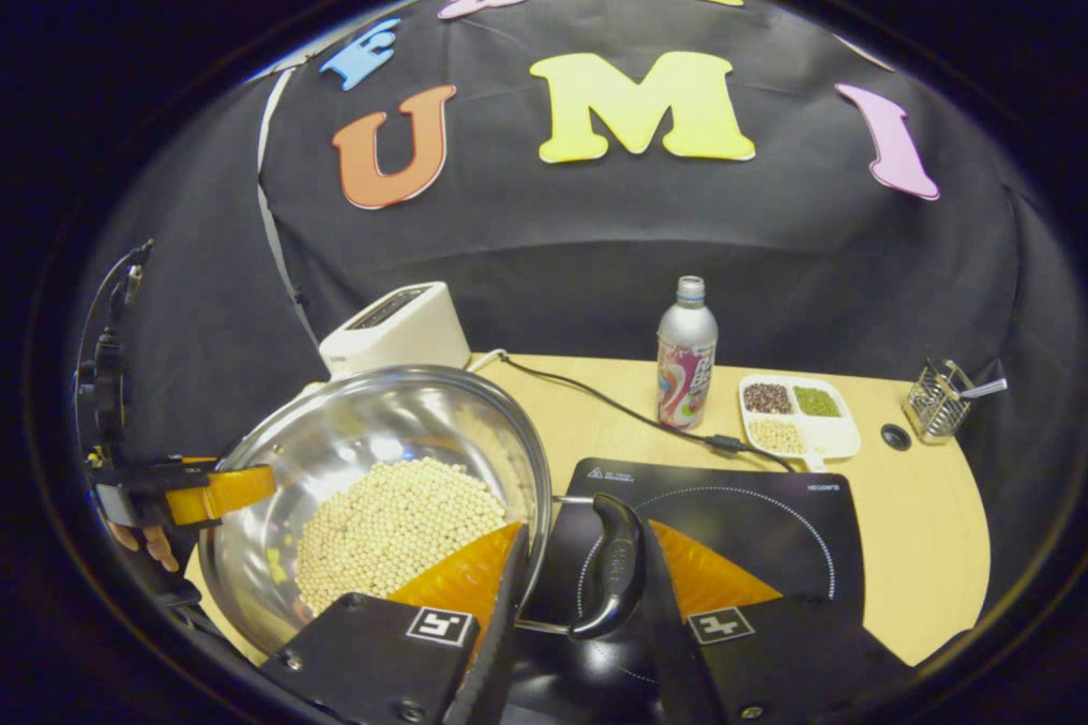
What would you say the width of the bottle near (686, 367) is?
~61 mm.
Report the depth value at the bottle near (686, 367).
~350 mm.
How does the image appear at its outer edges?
The outer edges are dark, forming a black rounded border around the view.
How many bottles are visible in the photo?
There is one bottle visible.
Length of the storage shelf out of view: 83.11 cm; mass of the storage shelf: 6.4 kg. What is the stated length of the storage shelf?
83.11 cm
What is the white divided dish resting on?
The white divided dish is resting on the wooden table.
